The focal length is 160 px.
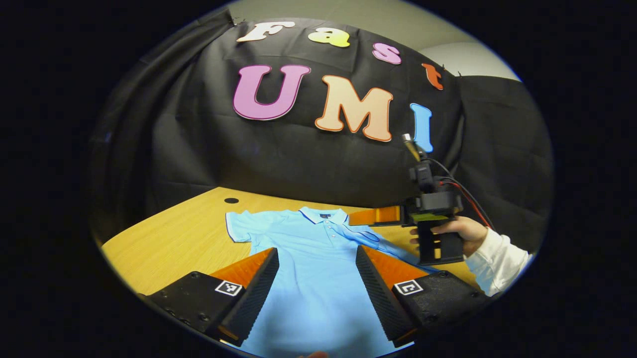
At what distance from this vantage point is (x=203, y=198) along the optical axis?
44.0 cm

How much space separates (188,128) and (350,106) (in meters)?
0.69

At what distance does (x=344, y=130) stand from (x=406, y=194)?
439 millimetres

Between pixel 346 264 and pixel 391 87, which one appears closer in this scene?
pixel 346 264

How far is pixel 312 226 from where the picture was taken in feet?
1.28

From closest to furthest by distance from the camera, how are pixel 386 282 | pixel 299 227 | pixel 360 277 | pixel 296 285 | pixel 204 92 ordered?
1. pixel 386 282
2. pixel 296 285
3. pixel 360 277
4. pixel 299 227
5. pixel 204 92

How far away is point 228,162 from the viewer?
55.7cm

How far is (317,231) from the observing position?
367 millimetres

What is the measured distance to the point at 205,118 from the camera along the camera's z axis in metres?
0.48

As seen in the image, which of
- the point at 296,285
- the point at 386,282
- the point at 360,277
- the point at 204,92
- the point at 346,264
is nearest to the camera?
the point at 386,282

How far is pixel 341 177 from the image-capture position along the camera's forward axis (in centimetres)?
62.0

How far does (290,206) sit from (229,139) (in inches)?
14.98

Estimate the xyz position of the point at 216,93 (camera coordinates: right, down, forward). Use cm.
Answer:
(-43.1, -43.3, 46.6)

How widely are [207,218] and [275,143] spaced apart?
37.8 centimetres

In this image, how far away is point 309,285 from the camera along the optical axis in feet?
0.64

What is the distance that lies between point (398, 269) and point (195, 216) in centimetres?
45.1

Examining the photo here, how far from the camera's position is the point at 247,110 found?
20.00 inches

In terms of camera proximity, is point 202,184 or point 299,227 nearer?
point 299,227

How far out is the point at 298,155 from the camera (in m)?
0.58

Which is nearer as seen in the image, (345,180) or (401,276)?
(401,276)

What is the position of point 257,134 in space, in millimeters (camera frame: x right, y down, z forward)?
(-229, -213, 544)

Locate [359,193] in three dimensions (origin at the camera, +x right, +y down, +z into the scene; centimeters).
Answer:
(16.9, 4.5, 64.2)

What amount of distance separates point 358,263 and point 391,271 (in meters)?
0.05
